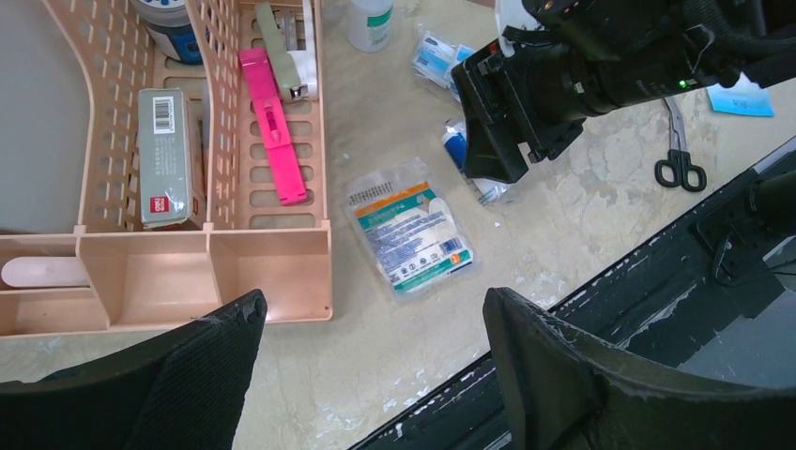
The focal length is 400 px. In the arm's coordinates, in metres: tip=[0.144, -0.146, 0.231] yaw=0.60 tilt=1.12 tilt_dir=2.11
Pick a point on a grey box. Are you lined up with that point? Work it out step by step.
Grey box: pixel (170, 144)
Going straight down, the gripper lands at: (359, 325)
Gap right in the image ≈ -0.155 m
Gap up in the image ≈ 0.131 m
Image right, in the arm's axes = (cos(yaw), sin(yaw)) = (cos(0.60), sin(0.60)) = (0.825, 0.565)
Image up, in the arm's axes = (-sin(yaw), cos(yaw)) = (-0.565, 0.825)
Move = gap right × image right + gap up × image up = -0.155 × (0.825, 0.565) + 0.131 × (-0.565, 0.825) = (-0.202, 0.021) m
Target = tip + move = (0.144, -0.146) + (-0.202, 0.021) = (-0.058, -0.125) m
Distance to move = √((-0.202)² + 0.021²) = 0.203 m
Lined up (within 0.02 m)? 0.203 ≥ 0.02, so no
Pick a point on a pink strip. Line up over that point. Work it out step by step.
Pink strip: pixel (258, 75)
Going straight down, the gripper lands at: (359, 325)
Gap right in the image ≈ -0.105 m
Gap up in the image ≈ 0.228 m
Image right, in the arm's axes = (cos(yaw), sin(yaw)) = (cos(0.60), sin(0.60)) = (0.825, 0.565)
Image up, in the arm's axes = (-sin(yaw), cos(yaw)) = (-0.565, 0.825)
Move = gap right × image right + gap up × image up = -0.105 × (0.825, 0.565) + 0.228 × (-0.565, 0.825) = (-0.215, 0.129) m
Target = tip + move = (0.144, -0.146) + (-0.215, 0.129) = (-0.071, -0.017) m
Distance to move = √((-0.215)² + 0.129²) = 0.251 m
Lined up before moving (within 0.02 m)? 0.251 ≥ 0.02, so no
